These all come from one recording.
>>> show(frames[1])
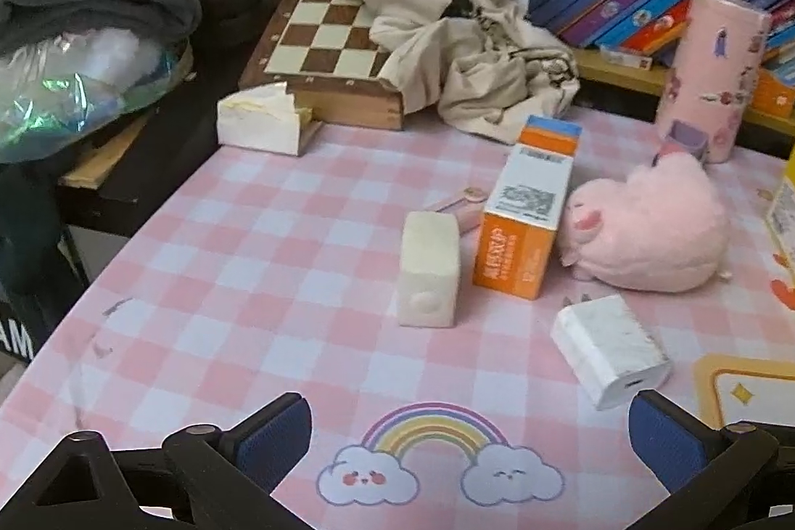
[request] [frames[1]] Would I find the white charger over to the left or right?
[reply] right
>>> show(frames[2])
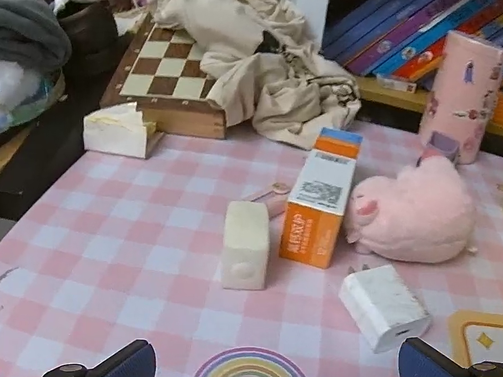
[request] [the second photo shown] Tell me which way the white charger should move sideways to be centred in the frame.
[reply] left
